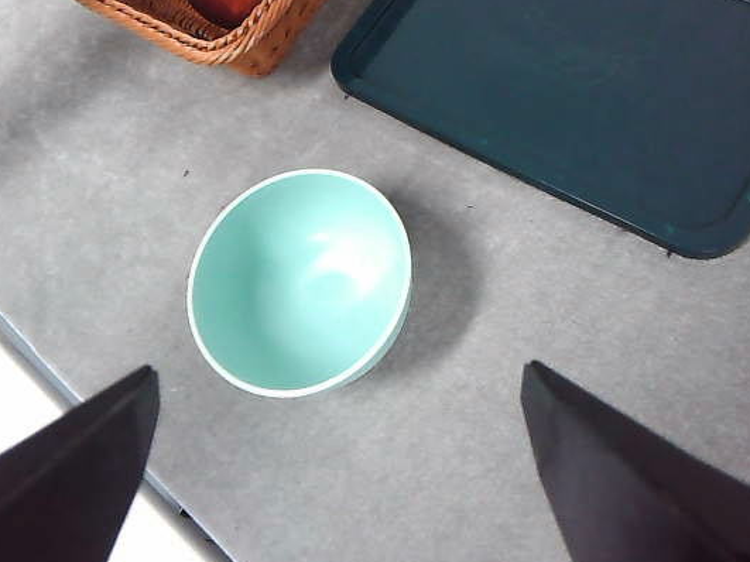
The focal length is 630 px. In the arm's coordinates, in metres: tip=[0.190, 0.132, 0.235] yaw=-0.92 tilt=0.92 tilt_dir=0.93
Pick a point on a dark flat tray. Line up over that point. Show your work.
Dark flat tray: pixel (571, 78)
Where the gripper would land: (494, 500)
Gap right in the image ≈ 0.071 m
Gap up in the image ≈ 0.226 m
Image right, in the arm's axes = (cos(yaw), sin(yaw)) = (cos(-0.92), sin(-0.92)) = (0.606, -0.796)
Image up, in the arm's axes = (-sin(yaw), cos(yaw)) = (0.796, 0.606)
Move = gap right × image right + gap up × image up = 0.071 × (0.606, -0.796) + 0.226 × (0.796, 0.606) = (0.223, 0.080) m
Goal = tip + move = (0.190, 0.132) + (0.223, 0.080) = (0.413, 0.212) m
Length of the move = √(0.223² + 0.080²) = 0.237 m
Lined up before moving (within 0.02 m)? 0.237 ≥ 0.02, so no
